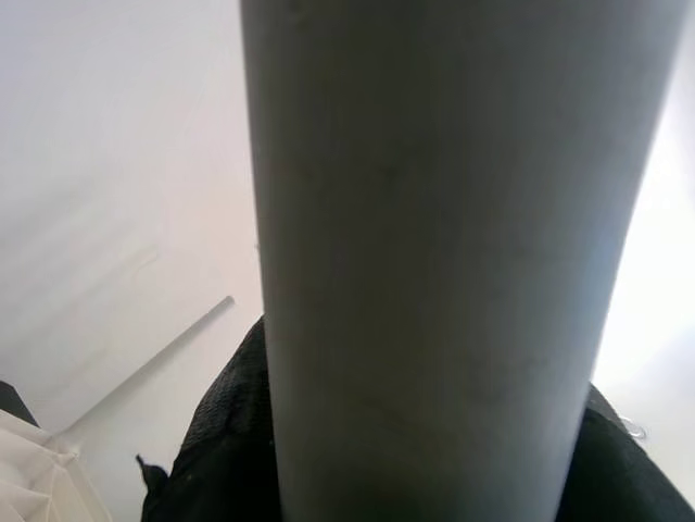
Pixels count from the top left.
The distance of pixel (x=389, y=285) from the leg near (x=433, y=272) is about 0.2 in.
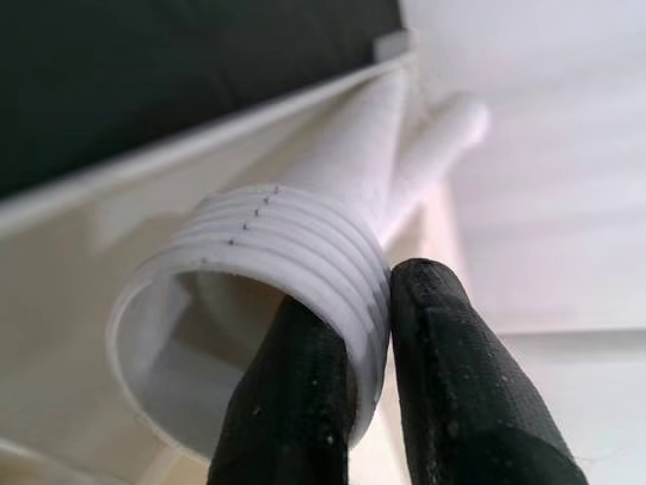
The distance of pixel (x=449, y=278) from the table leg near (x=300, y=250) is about 1.1 in.
